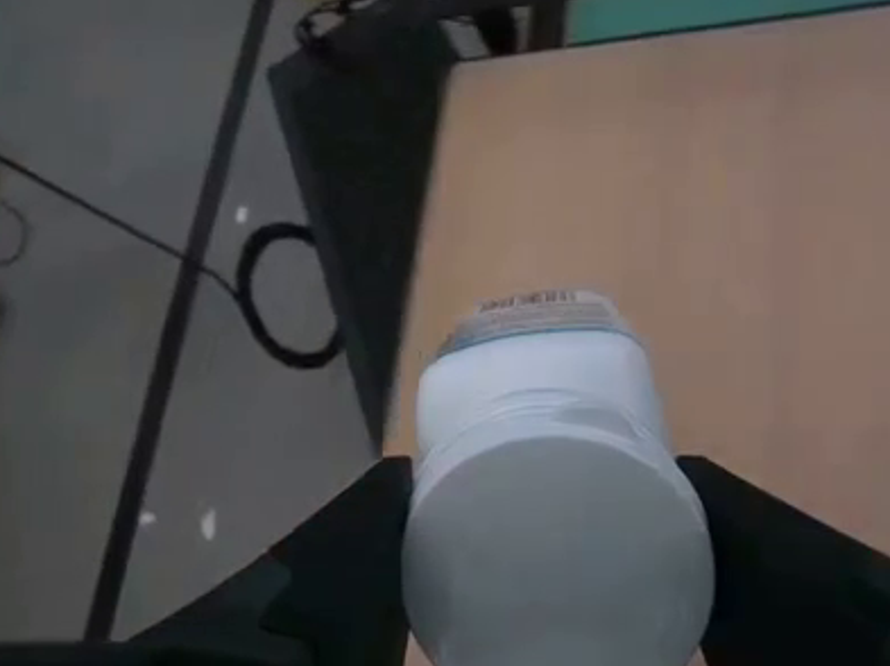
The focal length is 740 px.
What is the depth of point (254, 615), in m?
0.062
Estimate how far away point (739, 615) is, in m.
0.082
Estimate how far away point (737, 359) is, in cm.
24.5
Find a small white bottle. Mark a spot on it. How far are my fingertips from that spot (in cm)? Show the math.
Where the fingertips would meet: pixel (547, 495), depth ≈ 11.0 cm
Small white bottle: pixel (555, 540), depth ≈ 8.3 cm
Ahead = object depth - fingertip depth = 8.3 - 11.0 = -2.7 cm
Right of the fingertips ≈ -0.1 cm
Down from the fingertips ≈ 0.1 cm
Distance = √(ahead² + right² + down²) = √((-2.7)² + (-0.1)² + 0.1²) = 2.7 cm
